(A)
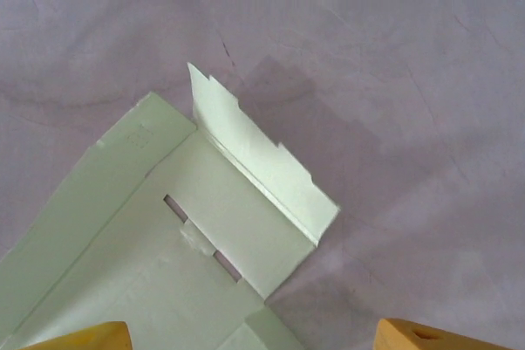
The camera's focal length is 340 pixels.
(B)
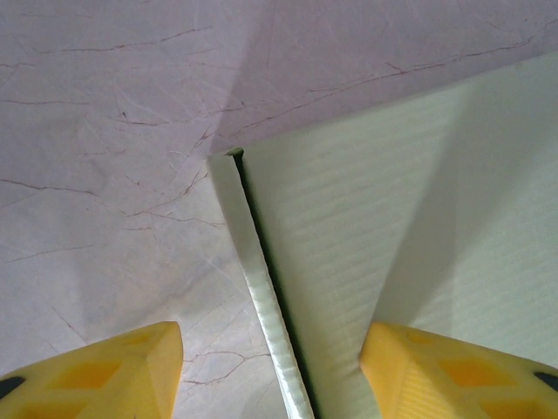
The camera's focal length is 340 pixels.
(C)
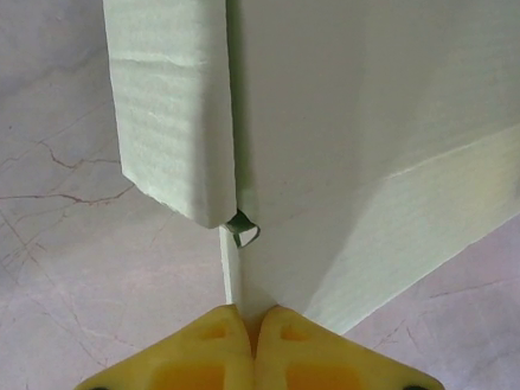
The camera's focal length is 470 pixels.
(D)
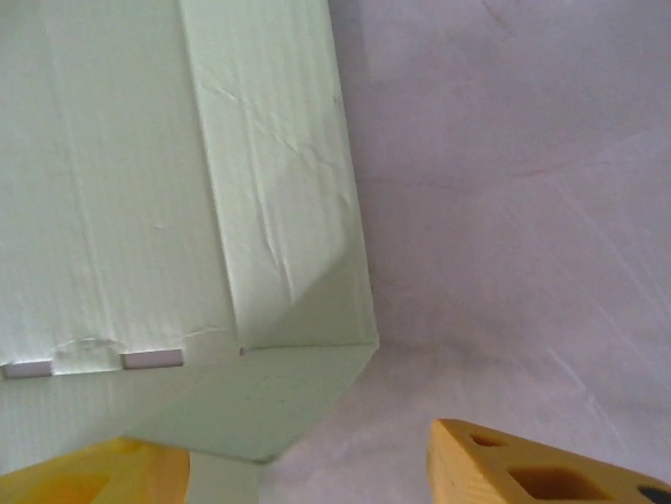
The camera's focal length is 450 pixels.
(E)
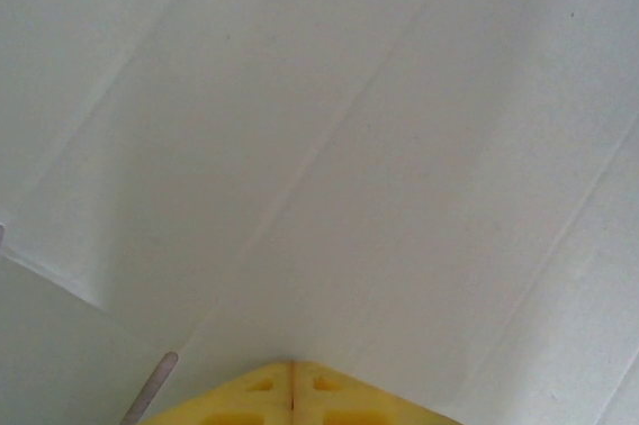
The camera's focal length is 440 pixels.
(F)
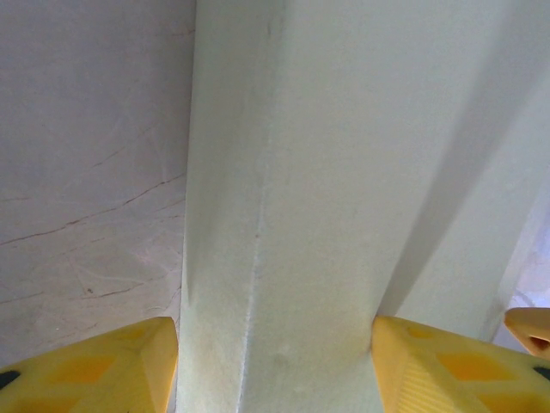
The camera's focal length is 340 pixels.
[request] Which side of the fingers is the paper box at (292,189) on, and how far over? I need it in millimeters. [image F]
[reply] right: 3
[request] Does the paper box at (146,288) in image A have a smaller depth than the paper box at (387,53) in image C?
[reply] no
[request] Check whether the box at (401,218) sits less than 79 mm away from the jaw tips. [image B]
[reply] yes
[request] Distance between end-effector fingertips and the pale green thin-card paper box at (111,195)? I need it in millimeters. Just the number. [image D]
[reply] 83
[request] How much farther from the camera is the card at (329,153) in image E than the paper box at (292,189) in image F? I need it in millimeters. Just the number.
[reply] 29
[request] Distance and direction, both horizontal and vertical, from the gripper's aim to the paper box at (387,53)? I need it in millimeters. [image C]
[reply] right: 27, up: 51
